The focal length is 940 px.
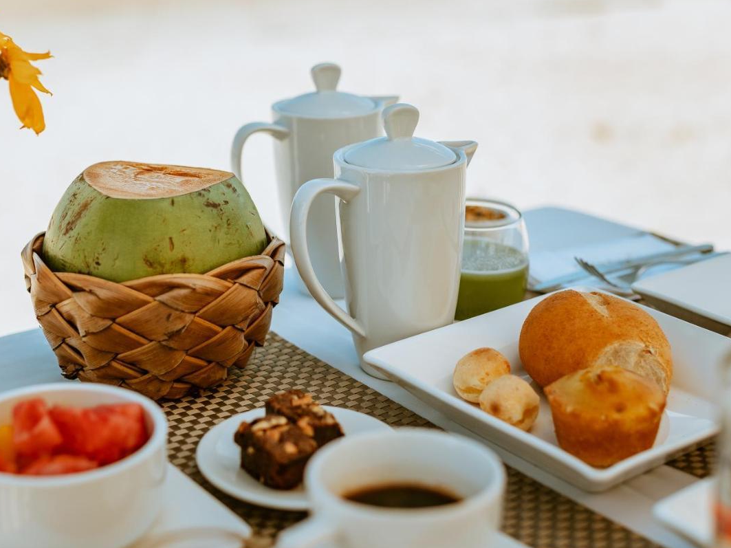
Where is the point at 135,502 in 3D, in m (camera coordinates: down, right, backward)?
(0.15, -0.15, -0.60)

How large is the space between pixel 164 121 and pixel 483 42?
2.43 m

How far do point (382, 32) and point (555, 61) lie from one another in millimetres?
1169

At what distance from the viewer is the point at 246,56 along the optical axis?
5051mm

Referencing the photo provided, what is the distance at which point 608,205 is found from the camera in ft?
11.3

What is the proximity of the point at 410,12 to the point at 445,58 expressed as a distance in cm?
148

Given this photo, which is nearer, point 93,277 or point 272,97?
point 93,277

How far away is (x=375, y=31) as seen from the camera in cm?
581

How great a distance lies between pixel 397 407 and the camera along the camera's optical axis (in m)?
0.87

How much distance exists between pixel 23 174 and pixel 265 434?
2.92m

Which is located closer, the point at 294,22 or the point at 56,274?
the point at 56,274

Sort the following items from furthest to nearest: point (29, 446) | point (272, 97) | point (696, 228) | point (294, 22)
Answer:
point (294, 22) > point (272, 97) > point (696, 228) > point (29, 446)

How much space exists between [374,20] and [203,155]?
9.90ft

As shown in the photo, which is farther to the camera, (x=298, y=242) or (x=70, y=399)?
(x=298, y=242)

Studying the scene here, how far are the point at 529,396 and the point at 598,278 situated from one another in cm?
43

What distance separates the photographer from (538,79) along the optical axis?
4914mm

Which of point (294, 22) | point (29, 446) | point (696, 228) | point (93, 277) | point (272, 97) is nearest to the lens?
point (29, 446)

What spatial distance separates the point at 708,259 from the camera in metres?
1.14

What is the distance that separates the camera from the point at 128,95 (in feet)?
14.2

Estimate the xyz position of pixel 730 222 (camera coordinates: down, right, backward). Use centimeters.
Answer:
(-18, 127, -327)

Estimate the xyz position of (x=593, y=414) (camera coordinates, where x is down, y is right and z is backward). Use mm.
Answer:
(106, 173, -713)

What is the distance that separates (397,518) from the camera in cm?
49

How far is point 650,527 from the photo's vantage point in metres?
0.68
